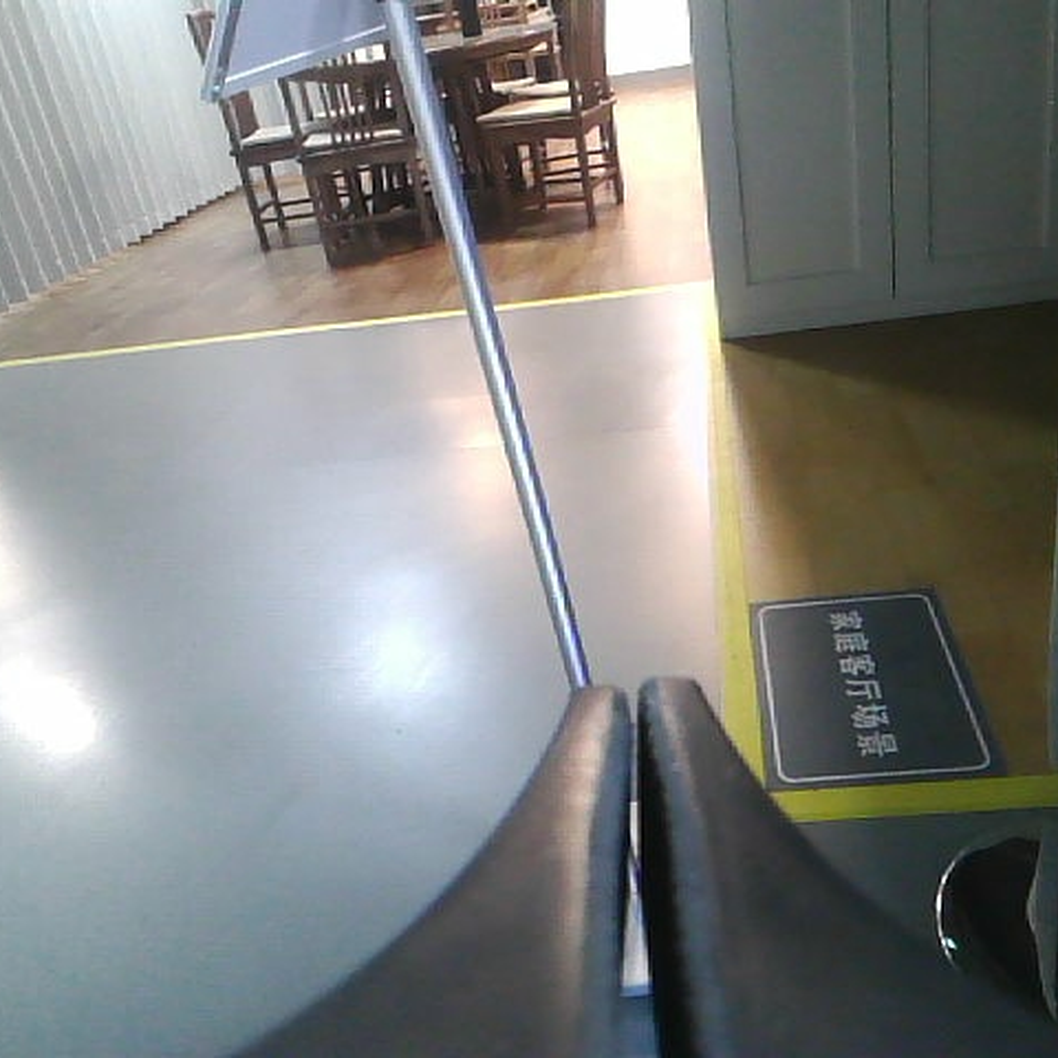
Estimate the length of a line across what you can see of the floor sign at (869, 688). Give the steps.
Physical size ≈ 28.9 cm
Edges: (760, 698), (964, 680)
Size in the image = √((964 - 760)² + (698 - 680)²) = 205 px
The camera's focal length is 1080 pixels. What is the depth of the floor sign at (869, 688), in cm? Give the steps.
Depth = focal length × physical size / size in the image = 1080 × 28.9 / 205 = 152.3 cm
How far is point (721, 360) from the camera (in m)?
2.81
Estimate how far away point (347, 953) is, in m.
1.28
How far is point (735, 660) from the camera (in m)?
1.67
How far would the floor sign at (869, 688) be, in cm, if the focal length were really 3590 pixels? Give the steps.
Depth = focal length × physical size / size in the image = 3590 × 28.9 / 205 = 506.1 cm
